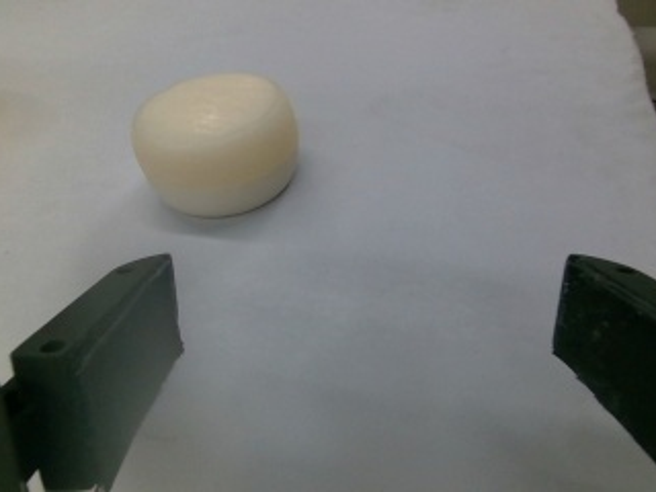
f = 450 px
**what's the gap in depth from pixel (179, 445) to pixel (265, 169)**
Approximately 4.9 cm.

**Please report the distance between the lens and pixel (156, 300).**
It's 8.6 cm away.

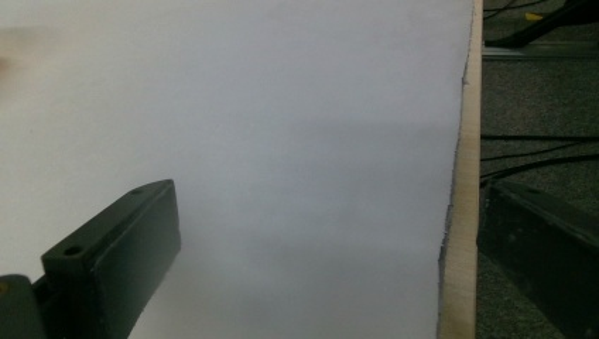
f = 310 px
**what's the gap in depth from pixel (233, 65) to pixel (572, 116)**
Approximately 71.3 cm.

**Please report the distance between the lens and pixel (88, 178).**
It's 16.3 cm away.

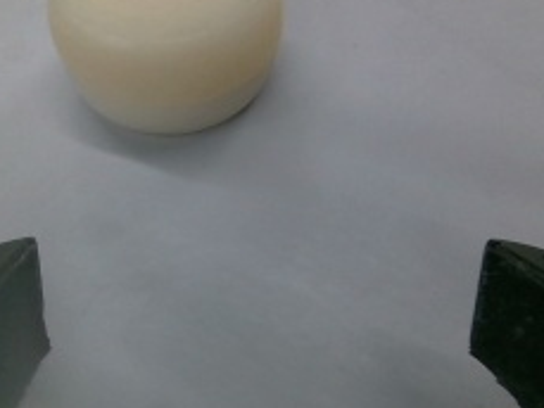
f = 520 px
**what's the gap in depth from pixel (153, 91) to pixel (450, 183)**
Approximately 2.0 cm.

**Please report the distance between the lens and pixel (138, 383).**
It's 11.9 cm away.

